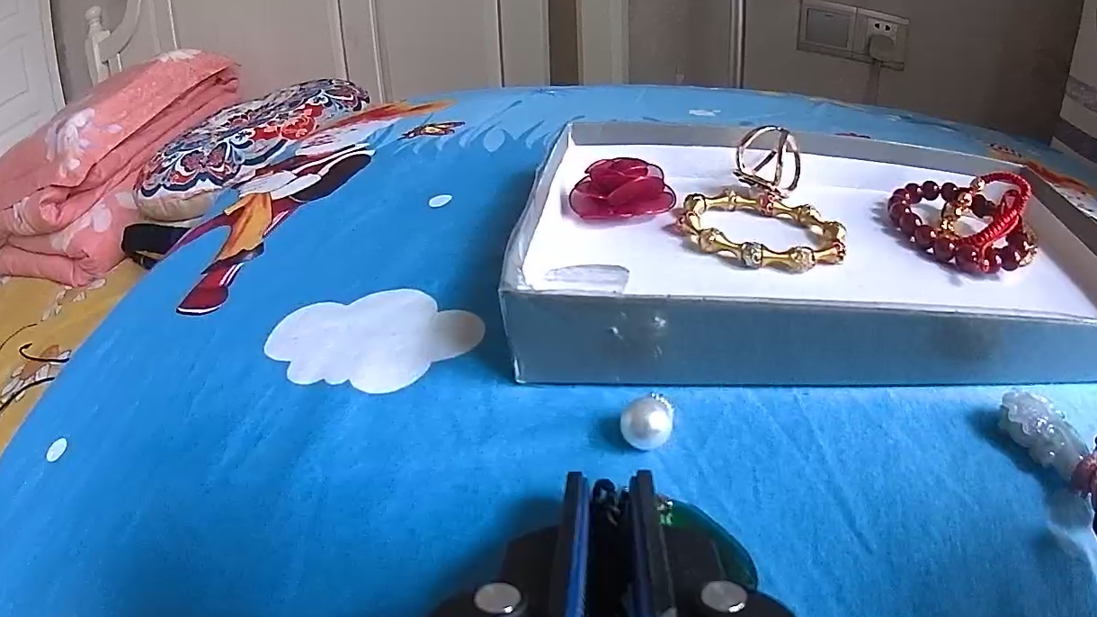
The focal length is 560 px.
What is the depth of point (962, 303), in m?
0.195
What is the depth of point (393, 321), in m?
0.194
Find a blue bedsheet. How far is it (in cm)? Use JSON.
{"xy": [216, 509], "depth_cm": 12.6}
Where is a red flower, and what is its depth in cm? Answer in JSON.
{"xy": [616, 188], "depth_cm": 23.7}
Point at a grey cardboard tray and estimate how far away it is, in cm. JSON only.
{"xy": [581, 330], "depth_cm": 15.1}
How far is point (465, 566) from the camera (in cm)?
11.9
